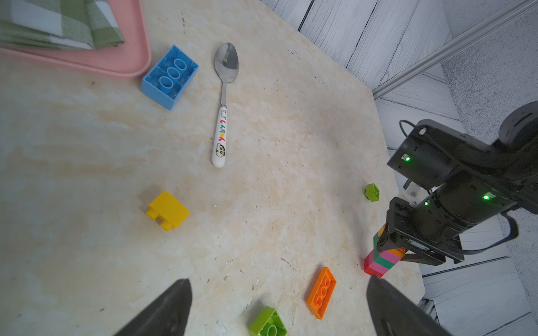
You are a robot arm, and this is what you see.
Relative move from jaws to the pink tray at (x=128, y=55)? Left by 0.158 m, then up by 0.107 m, then forward by 0.174 m
